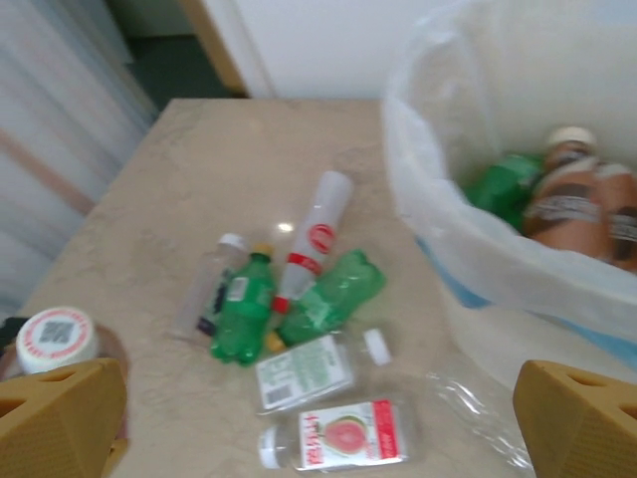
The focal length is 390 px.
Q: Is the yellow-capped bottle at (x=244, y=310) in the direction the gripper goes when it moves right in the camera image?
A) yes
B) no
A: B)
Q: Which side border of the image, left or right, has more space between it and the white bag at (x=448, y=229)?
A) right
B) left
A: B)
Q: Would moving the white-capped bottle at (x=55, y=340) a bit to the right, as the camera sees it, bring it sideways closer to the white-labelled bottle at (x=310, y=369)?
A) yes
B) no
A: A)
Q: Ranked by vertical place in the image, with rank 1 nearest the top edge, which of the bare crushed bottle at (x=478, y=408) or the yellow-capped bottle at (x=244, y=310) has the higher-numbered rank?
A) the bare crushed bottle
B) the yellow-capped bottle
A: A)
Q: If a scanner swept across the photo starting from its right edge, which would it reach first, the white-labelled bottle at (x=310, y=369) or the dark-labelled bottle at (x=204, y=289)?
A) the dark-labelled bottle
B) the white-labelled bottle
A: B)
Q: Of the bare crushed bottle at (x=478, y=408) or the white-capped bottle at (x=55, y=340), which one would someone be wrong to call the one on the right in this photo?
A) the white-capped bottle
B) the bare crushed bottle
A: A)
